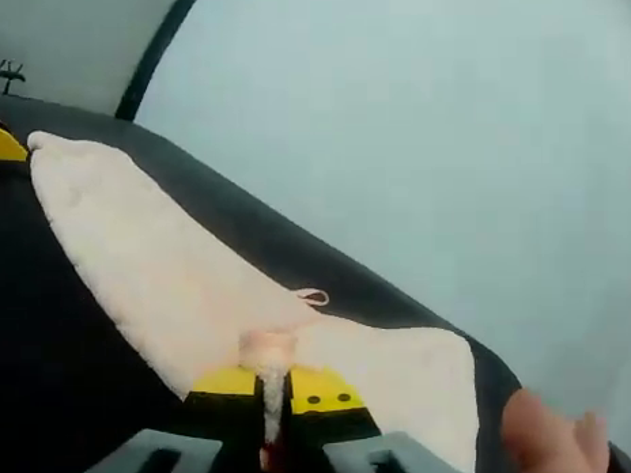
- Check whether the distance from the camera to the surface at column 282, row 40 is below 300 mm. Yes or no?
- No.
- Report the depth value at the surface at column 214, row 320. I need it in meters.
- Approximately 0.17 m.
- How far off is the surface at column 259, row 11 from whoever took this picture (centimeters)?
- Approximately 57 cm.
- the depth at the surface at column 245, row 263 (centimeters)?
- Approximately 27 cm.
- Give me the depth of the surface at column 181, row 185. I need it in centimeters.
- Approximately 39 cm.
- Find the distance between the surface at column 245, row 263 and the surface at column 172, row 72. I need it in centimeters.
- Approximately 74 cm.
